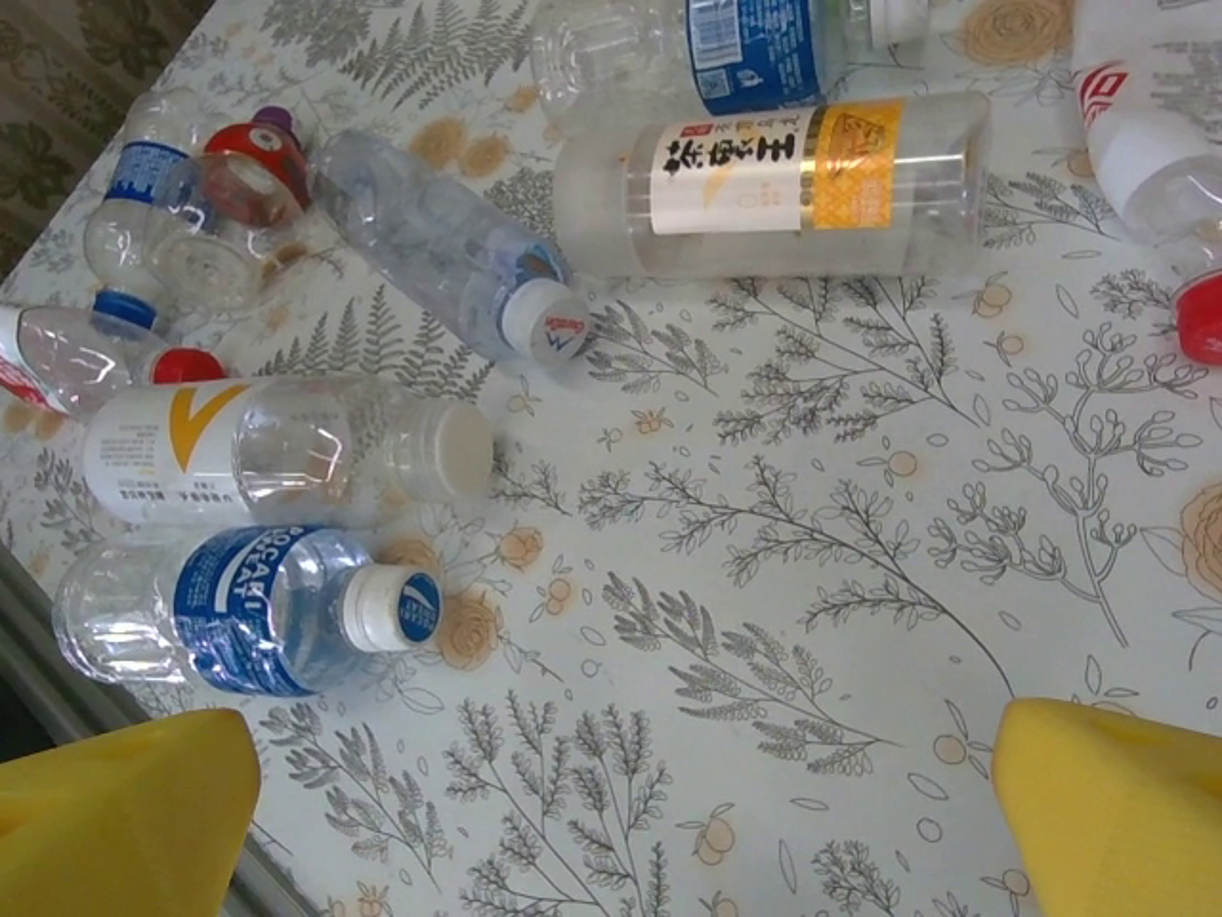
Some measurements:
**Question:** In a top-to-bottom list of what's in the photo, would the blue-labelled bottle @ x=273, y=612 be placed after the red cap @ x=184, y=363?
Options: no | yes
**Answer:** yes

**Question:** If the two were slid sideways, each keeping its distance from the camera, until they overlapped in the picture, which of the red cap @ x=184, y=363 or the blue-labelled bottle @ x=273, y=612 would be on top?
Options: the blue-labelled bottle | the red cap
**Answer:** the blue-labelled bottle

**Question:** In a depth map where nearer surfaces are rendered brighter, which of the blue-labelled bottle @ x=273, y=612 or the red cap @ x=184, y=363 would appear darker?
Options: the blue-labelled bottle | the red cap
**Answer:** the red cap

